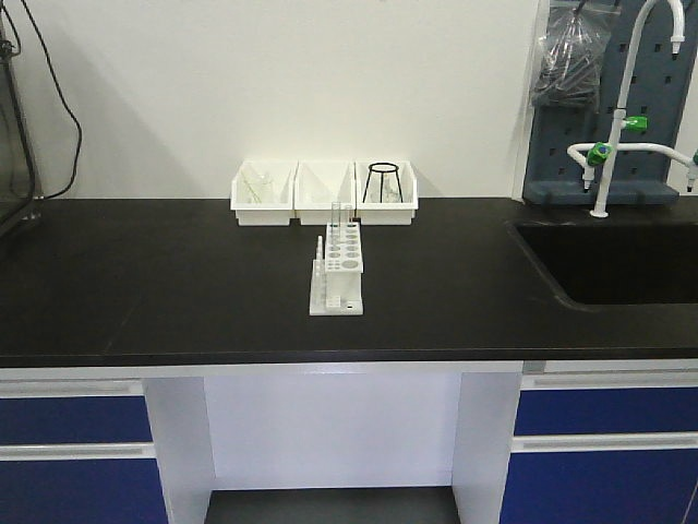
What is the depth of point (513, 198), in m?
1.542
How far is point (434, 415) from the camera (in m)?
1.449
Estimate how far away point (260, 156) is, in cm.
151.2
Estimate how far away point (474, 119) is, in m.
1.486
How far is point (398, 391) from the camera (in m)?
1.403
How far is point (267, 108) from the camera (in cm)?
145.9
